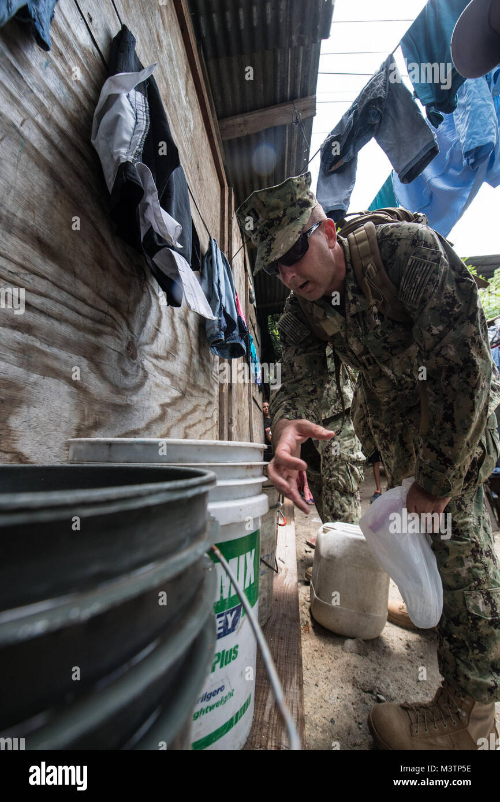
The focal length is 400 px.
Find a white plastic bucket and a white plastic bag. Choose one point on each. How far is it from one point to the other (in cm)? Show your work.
White plastic bucket: pixel (240, 553), depth ≈ 51.4 cm
White plastic bag: pixel (405, 557), depth ≈ 79.0 cm
Difference in the image plane ≈ 33.9 cm
Depth difference = 79.0 - 51.4 = 27.6 cm
Straight-line distance = √(difference in the image plane² + depth difference²) = √(33.9² + 27.6²) = 43.7 cm
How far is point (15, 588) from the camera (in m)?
0.263
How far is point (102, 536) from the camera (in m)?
0.276
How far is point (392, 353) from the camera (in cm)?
97.2
